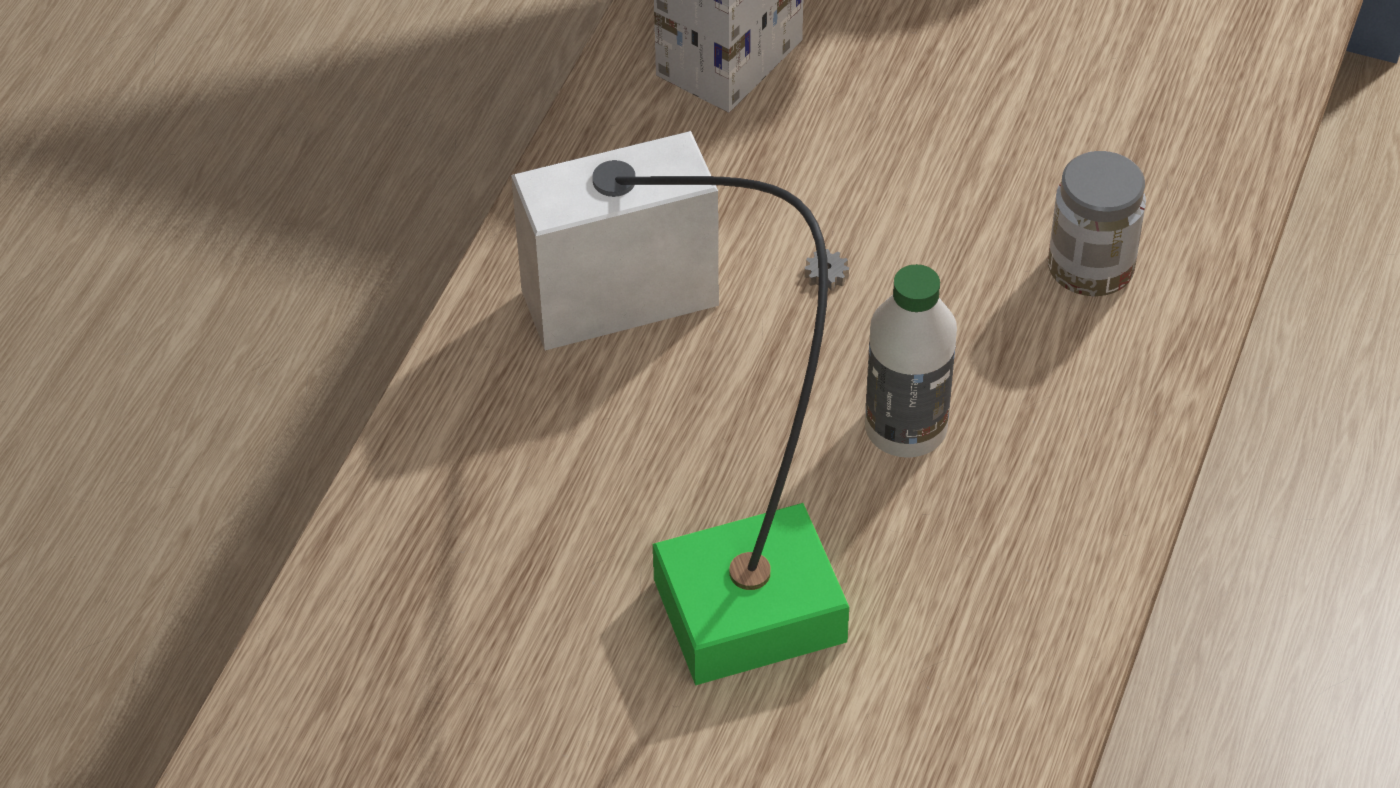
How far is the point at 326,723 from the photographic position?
71.30 inches

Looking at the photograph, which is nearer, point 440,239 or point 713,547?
point 713,547

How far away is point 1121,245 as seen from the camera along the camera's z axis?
198.4cm

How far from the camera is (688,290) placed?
6.566 ft

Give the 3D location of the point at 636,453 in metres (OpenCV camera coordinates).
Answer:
(-0.043, 0.041, 1.945)

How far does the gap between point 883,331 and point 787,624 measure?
0.206 metres

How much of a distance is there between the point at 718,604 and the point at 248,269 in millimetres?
1194

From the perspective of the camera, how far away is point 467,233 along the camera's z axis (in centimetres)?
290.7

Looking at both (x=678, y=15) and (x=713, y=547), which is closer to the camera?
(x=713, y=547)

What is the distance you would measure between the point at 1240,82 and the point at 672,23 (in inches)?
17.11

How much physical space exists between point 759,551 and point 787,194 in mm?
232

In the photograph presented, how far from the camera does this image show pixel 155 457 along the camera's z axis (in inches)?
107.47

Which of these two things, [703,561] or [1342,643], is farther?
[1342,643]

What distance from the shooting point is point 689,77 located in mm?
2147

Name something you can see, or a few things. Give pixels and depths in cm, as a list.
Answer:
- gear (835, 270): 203.5 cm
- bottle (910, 366): 186.5 cm

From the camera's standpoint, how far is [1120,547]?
1.891 metres

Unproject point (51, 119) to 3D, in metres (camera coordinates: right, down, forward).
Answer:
(-0.686, -0.290, 3.015)

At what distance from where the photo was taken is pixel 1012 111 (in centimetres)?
214.6
